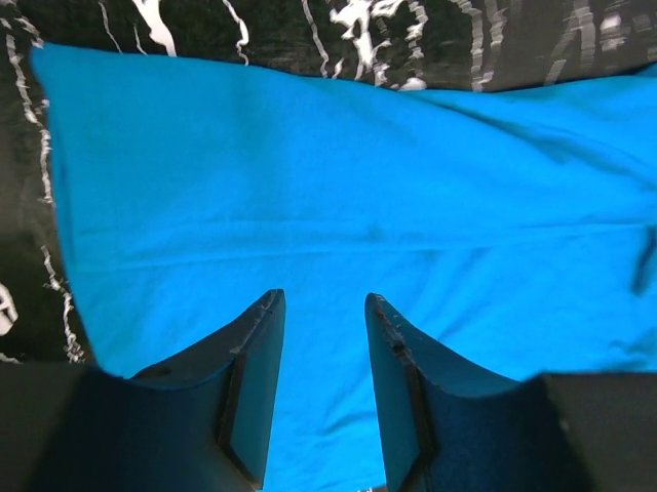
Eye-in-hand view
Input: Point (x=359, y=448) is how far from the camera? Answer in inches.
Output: 12.8
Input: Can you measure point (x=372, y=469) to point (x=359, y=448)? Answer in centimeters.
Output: 3.2
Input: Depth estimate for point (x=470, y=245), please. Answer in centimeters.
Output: 27.4
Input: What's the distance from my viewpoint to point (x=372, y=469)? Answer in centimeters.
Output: 34.0
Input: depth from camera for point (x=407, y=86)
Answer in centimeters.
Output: 22.5
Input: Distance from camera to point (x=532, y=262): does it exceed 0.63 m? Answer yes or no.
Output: No.
